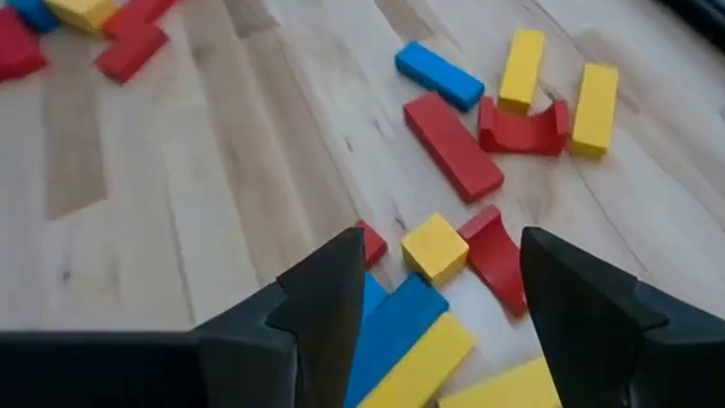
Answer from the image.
| in-plane offset from the tool axis to the yellow block @ column 529, row 41 | right by 9.2 centimeters, up by 3.5 centimeters |
| the red block @ column 470, row 169 left or right of hand | right |
| the red block @ column 470, row 169 observed depth | 29.4 centimeters |
| gripper-frame up/down to the blue block @ column 441, row 78 | up by 0.8 centimeters |
| the yellow block @ column 529, row 41 range from camera | 34.7 centimeters |
| jaw tips to the blue block @ column 441, row 78 forward along the approach axis | 24.3 centimeters |
